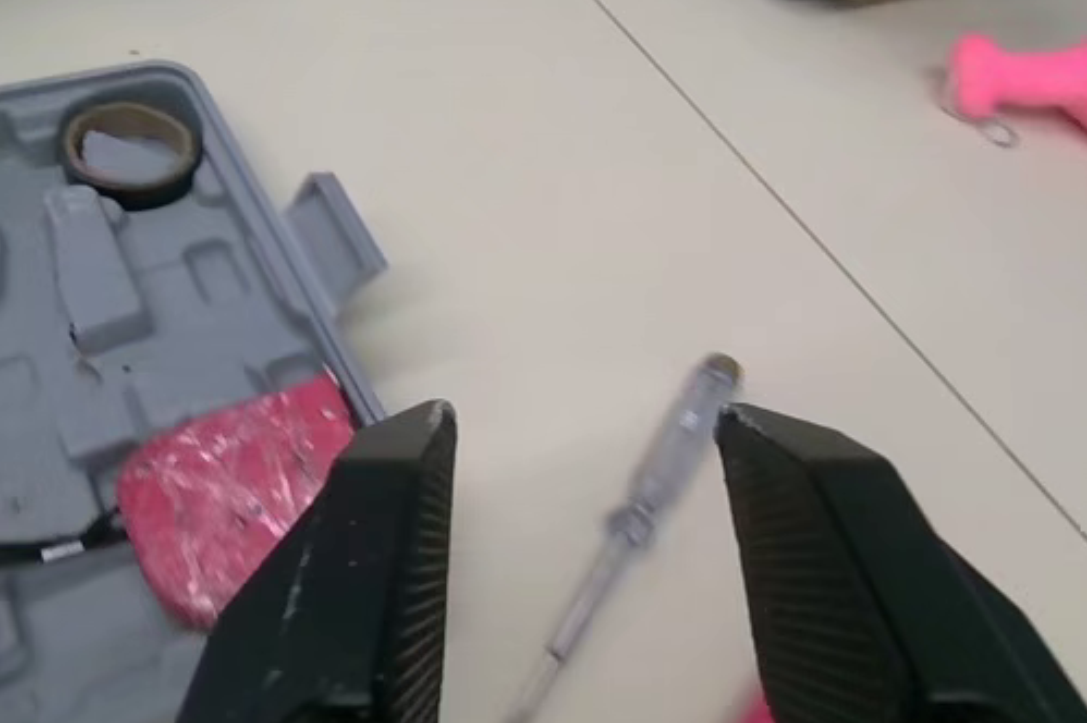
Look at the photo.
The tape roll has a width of 4.5 cm.
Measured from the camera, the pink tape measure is 20.1 cm away.
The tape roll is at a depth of 25.2 cm.
